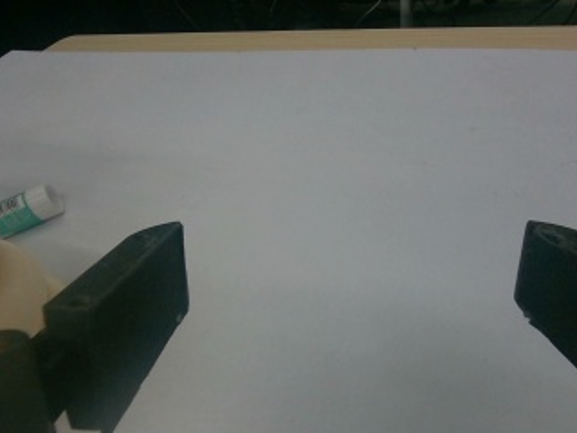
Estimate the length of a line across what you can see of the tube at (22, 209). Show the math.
Real size ≈ 2.6 cm
Endpoints: (16, 194), (30, 227)
Size in the image = √((30 - 16)² + (227 - 194)²) = 36 px
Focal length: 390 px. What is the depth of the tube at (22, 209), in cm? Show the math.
Distance from the camera = focal length × real size / size in the image = 390 × 2.6 / 36 = 28.2 cm
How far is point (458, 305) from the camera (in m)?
0.20
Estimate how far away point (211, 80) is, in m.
0.41
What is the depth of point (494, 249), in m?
0.22
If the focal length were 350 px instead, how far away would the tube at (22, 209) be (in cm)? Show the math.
Distance from the camera = focal length × real size / size in the image = 350 × 2.6 / 36 = 25.3 cm
